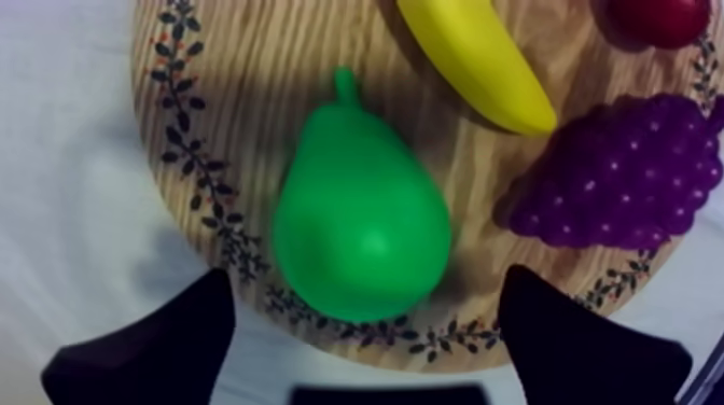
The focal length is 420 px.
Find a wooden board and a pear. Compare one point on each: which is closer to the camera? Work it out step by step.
Wooden board: pixel (249, 66), depth ≈ 16.9 cm
Pear: pixel (361, 221), depth ≈ 13.6 cm
Depths: 13.6 < 16.9
Closer to the camera: pear
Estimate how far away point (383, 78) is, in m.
0.180
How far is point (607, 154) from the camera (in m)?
0.159
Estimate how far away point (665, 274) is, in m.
0.232
